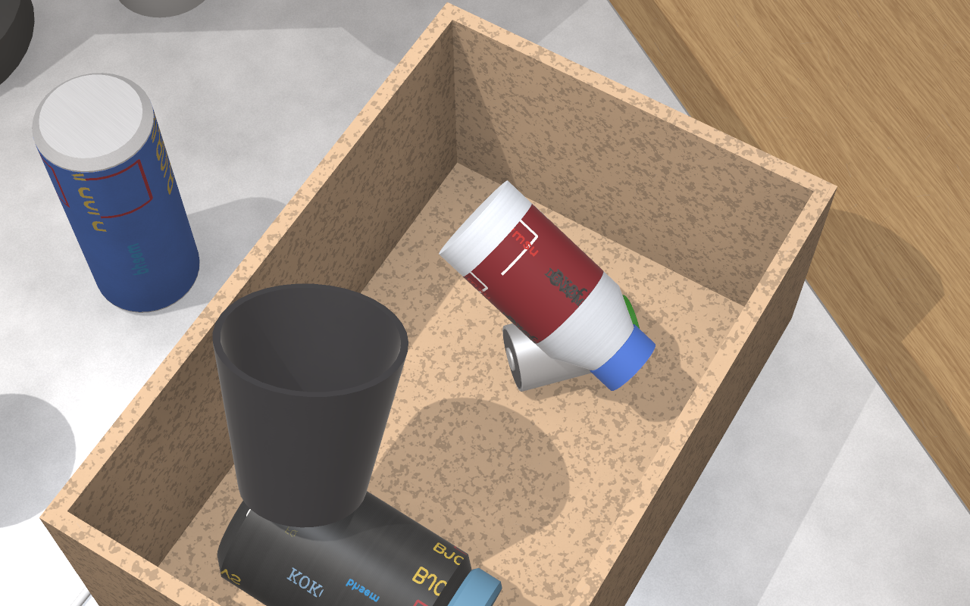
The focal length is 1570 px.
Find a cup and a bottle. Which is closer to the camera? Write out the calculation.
Cup: at (307, 432), depth ≈ 59.6 cm
Bottle: at (548, 287), depth ≈ 69.8 cm
Depths: 59.6 < 69.8
Answer: cup
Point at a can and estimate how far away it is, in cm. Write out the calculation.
Position in the image: (117, 189)
Endpoints: (64, 211), (174, 174)
Span in the image = sqrt((174 - 64)^2 + (211 - 174)^2) = 116 px
Physical span ≈ 5.2 cm
Depth = focal length * physical span / span in the image = 1570 * 5.2 / 116 = 70.4 cm
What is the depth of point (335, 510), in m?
0.63
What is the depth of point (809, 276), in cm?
163.2
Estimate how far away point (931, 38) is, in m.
1.79
